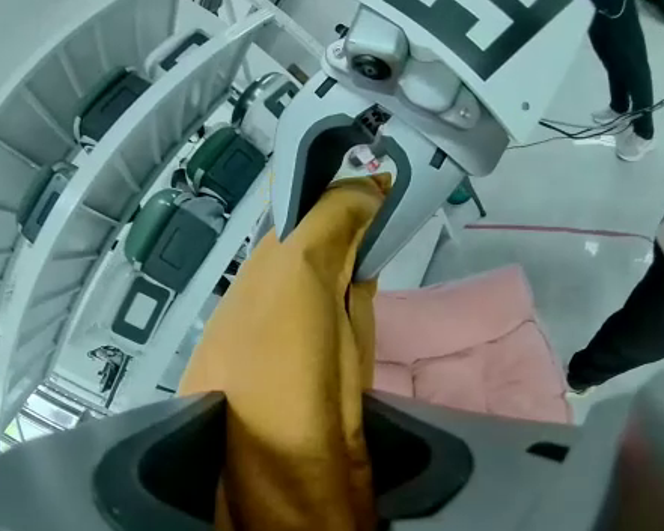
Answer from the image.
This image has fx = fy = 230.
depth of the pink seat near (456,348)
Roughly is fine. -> about 22 in
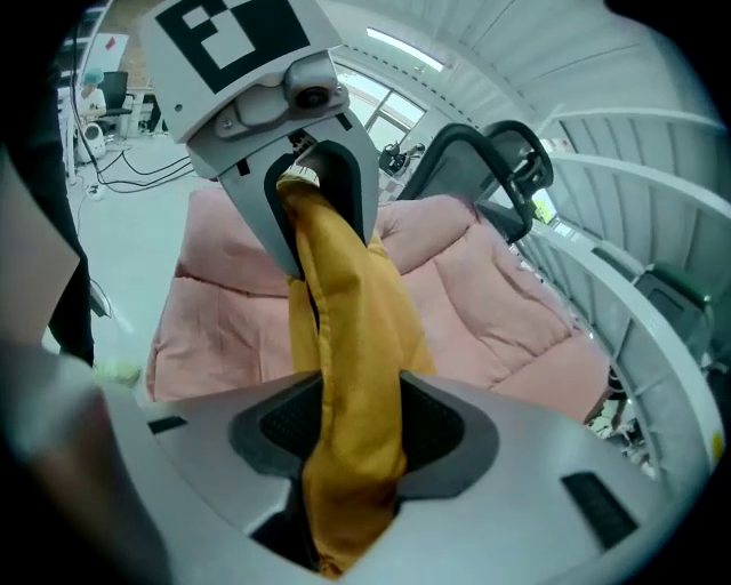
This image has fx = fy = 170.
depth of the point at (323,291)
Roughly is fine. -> about 4 in
